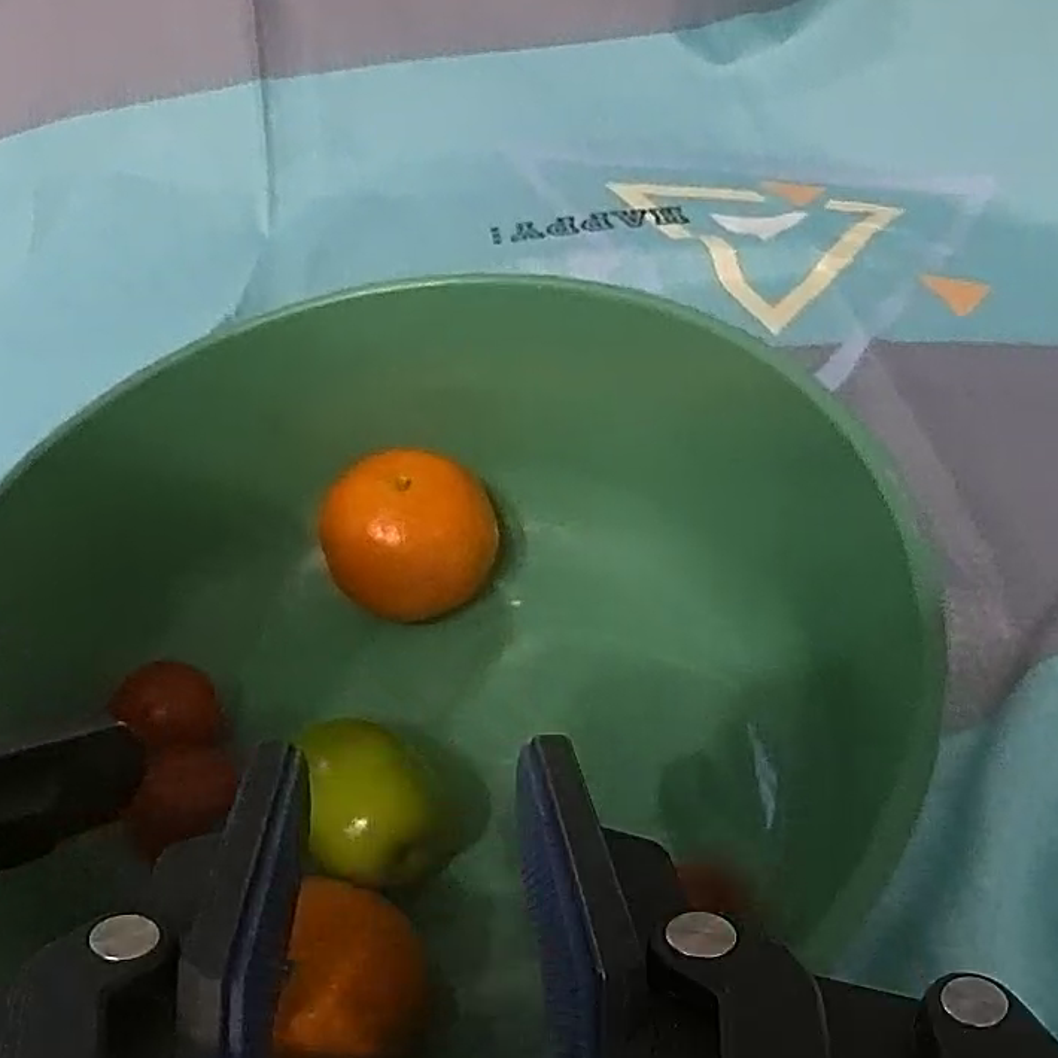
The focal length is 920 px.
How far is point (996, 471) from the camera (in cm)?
24.9
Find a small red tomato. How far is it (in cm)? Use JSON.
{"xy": [172, 705], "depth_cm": 21.7}
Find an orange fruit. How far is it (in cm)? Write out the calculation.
Location: (404, 523)
Edge pixels: (325, 562), (491, 506)
Apparent size = √((491 − 325)² + (562 − 506)²) = 175 px
Actual size ≈ 4.6 cm
Depth = focal length × actual size / apparent size = 920 × 4.6 / 175 = 24.2 cm
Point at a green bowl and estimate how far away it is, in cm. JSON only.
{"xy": [710, 598], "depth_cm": 21.2}
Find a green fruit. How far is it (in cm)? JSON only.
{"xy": [379, 826], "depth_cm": 17.6}
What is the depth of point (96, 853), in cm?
18.8
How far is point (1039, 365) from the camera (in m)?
0.284
